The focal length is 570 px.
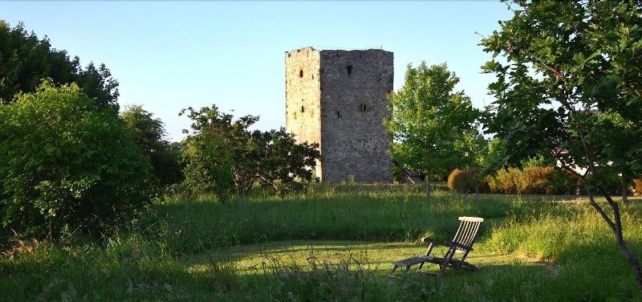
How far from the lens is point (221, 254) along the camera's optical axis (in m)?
8.58

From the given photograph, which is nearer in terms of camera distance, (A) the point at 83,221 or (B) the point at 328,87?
(A) the point at 83,221

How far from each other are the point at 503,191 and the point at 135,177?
21.6 m

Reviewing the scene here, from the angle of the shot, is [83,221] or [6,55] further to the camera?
[6,55]

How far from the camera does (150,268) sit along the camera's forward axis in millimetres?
6773

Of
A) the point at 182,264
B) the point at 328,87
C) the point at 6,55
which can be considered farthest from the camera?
the point at 328,87

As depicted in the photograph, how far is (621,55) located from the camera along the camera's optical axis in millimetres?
5102

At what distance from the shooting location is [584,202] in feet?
54.0

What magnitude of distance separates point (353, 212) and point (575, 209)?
16.5ft

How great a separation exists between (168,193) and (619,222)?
15.8 meters

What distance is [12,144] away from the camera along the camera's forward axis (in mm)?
10242

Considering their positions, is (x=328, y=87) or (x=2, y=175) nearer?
(x=2, y=175)

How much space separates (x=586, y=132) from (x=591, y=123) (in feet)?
0.44

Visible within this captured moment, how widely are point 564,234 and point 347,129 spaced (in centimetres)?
2370

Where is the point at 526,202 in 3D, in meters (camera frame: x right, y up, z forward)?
(5.51, -1.37, 15.31)

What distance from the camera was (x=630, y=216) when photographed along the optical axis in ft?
36.7

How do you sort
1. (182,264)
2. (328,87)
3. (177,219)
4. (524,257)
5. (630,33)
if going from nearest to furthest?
(630,33) → (182,264) → (524,257) → (177,219) → (328,87)

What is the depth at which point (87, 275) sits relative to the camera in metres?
6.57

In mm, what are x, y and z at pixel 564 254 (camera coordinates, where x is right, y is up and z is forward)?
(3552, -1504, 8312)

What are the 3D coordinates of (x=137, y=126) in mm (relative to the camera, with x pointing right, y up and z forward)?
(-8595, 1147, 26719)

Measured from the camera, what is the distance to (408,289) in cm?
574

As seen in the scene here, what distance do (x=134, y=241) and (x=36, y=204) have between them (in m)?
2.77

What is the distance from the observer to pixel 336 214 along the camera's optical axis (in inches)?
516
